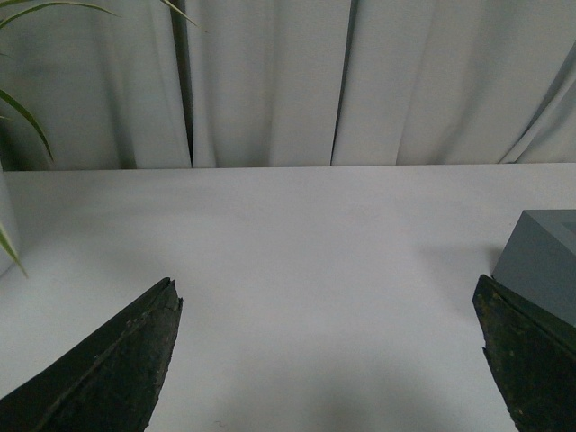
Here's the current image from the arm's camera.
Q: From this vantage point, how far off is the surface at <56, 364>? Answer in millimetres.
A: 66 millimetres
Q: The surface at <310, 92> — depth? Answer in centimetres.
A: 48.3 centimetres
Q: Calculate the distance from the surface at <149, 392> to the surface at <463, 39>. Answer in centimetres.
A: 53.8 centimetres
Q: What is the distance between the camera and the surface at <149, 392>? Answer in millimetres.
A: 84 millimetres
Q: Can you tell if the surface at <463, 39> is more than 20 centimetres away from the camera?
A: yes
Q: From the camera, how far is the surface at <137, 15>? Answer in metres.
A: 0.406 metres
